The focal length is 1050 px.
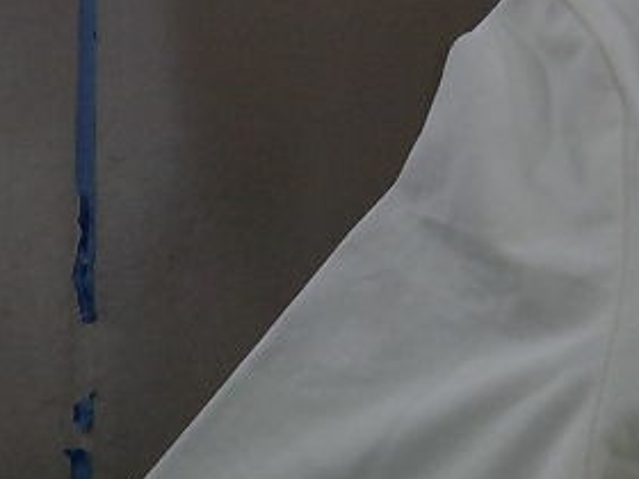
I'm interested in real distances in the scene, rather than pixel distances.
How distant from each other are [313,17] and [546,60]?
3.75 inches

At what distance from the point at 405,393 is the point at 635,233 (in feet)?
0.279

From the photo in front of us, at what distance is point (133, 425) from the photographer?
0.372 metres

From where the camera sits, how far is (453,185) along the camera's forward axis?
345 mm

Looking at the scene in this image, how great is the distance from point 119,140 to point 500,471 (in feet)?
0.682

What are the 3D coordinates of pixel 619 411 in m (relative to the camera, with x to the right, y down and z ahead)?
(0.085, 0.049, 0.292)

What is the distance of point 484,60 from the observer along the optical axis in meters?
0.357

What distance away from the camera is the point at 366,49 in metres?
0.383

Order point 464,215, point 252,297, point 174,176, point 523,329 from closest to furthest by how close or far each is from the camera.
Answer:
point 523,329, point 464,215, point 252,297, point 174,176

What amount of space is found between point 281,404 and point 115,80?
0.537 feet

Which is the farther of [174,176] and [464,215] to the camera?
[174,176]

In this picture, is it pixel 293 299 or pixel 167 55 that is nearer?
pixel 293 299

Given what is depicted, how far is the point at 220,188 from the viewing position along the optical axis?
39.1cm

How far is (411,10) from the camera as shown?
38.0cm

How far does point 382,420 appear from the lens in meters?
0.326

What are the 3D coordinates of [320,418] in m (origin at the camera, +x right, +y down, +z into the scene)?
(0.000, 0.058, 0.337)

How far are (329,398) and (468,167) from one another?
8.7cm

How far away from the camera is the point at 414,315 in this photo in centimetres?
33.5

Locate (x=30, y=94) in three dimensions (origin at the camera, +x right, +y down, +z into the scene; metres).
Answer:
(-0.121, -0.060, 0.456)

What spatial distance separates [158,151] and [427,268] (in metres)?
0.127

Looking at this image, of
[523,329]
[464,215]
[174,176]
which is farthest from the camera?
[174,176]

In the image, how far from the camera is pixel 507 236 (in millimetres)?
330

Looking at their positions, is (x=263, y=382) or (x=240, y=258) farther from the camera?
(x=240, y=258)
